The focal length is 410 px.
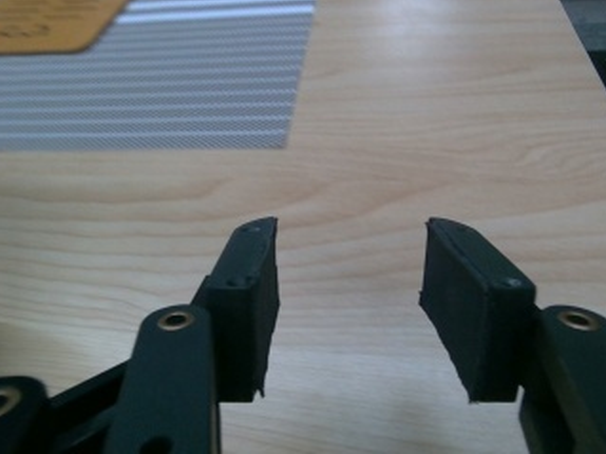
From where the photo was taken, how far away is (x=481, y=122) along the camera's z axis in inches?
8.51

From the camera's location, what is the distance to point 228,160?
22.1cm

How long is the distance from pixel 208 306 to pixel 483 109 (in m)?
0.203

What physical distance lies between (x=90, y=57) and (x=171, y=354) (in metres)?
0.312

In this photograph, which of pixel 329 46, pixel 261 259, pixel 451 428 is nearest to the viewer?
pixel 261 259

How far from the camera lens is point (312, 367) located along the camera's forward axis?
151mm

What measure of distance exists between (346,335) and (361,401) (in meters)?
0.025

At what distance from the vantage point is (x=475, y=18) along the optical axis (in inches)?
11.06

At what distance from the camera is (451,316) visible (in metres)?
0.086

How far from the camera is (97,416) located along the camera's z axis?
6.5 centimetres

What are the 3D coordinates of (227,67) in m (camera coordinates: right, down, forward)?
(-0.050, -0.106, 0.276)

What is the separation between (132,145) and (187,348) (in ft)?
0.662

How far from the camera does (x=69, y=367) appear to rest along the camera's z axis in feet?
0.527

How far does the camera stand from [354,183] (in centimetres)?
20.1

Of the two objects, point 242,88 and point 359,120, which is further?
point 242,88

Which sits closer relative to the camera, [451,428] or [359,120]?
[451,428]

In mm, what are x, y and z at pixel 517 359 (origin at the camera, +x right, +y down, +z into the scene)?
(39, 24, 74)

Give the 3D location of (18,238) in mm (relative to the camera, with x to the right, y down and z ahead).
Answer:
(-139, 6, 205)

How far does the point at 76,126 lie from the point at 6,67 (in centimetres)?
11.4

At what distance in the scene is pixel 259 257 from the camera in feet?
0.276

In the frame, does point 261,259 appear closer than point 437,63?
Yes

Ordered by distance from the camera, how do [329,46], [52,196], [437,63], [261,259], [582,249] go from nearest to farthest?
[261,259], [582,249], [52,196], [437,63], [329,46]

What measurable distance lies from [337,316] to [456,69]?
176 mm
